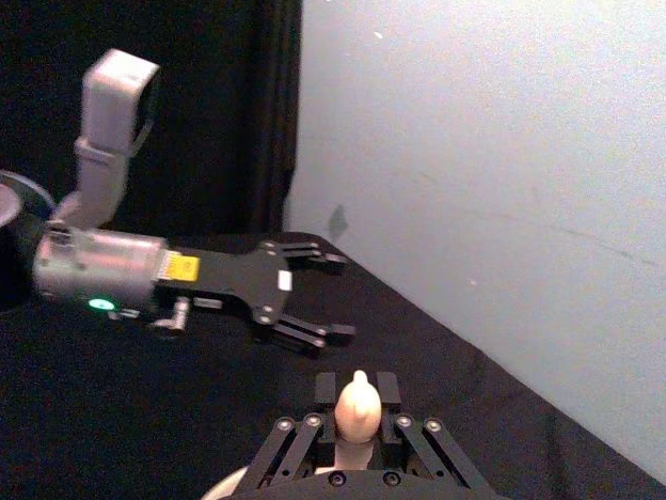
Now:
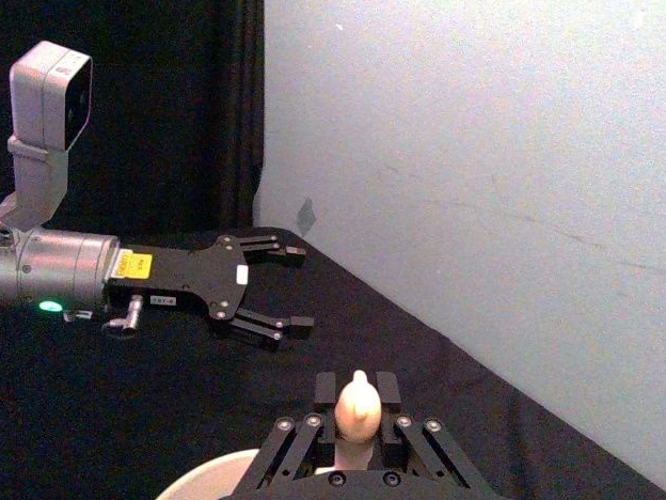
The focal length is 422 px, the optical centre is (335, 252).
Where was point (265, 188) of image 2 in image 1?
[296, 193]
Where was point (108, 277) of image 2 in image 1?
[157, 278]
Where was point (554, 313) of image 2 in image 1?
[597, 330]
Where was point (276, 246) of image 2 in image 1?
[317, 253]
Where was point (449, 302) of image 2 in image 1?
[484, 314]
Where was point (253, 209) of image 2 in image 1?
[283, 214]
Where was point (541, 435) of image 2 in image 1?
[581, 456]
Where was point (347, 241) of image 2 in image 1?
[379, 249]
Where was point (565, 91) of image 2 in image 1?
[616, 103]
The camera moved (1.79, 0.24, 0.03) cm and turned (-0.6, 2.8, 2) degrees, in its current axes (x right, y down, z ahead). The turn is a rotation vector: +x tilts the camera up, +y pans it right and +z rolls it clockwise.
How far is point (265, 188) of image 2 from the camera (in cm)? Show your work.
In image 1: (296, 193)
Lens distortion: small
Without the rotation = (296, 193) rotated by (0.6, -2.8, -2) degrees = (273, 190)
Shift in x = 273 − 265 = 8 px, too small to triangulate
Depth by eye ≈ 94.2 cm
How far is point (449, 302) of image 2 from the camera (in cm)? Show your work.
In image 1: (484, 314)
Lens distortion: small
Without the rotation = (484, 314) rotated by (0.6, -2.8, -2) degrees = (463, 304)
Shift in x = 463 − 449 = 14 px
Pixels from centre = 463 − 335 = 128 px
Depth = (focal length × move right − pixels from centre × move ahead) ÷ shift = (422 × 1.79 − 128 × 0.03) ÷ 14 = (755.38 − 3.84) ÷ 14 = 751.54 ÷ 14 = 53.7 cm
